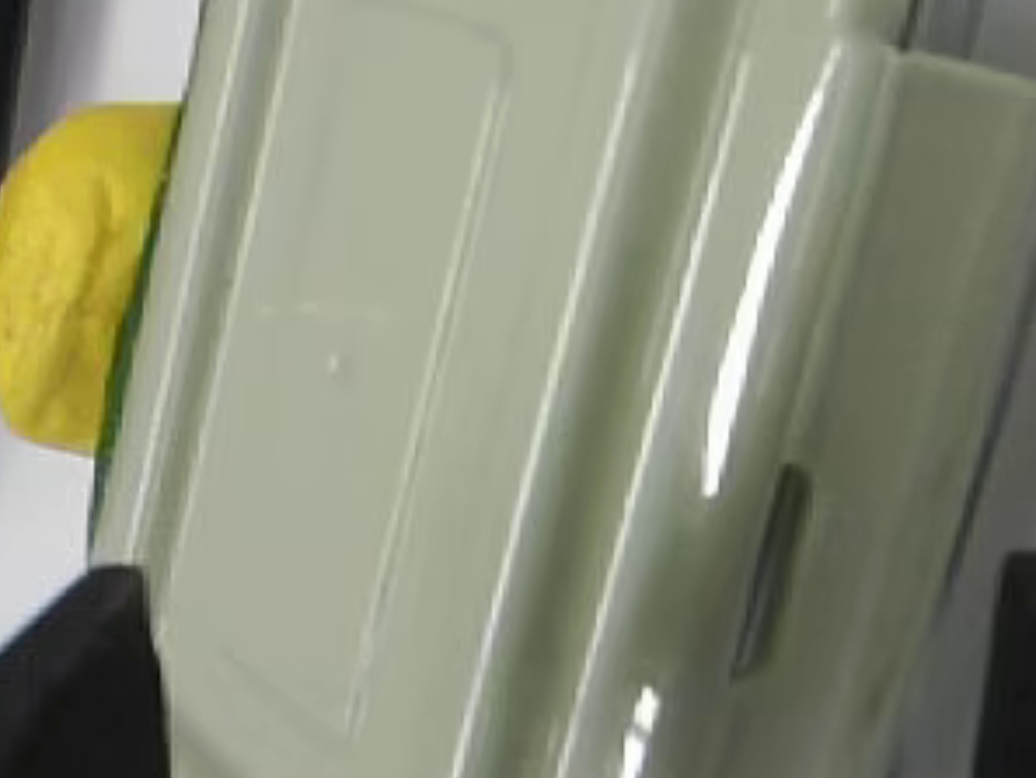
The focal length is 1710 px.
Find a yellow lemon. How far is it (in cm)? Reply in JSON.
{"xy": [68, 221], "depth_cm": 27.5}
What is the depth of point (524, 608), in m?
0.15
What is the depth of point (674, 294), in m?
0.14
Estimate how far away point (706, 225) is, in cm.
14.1
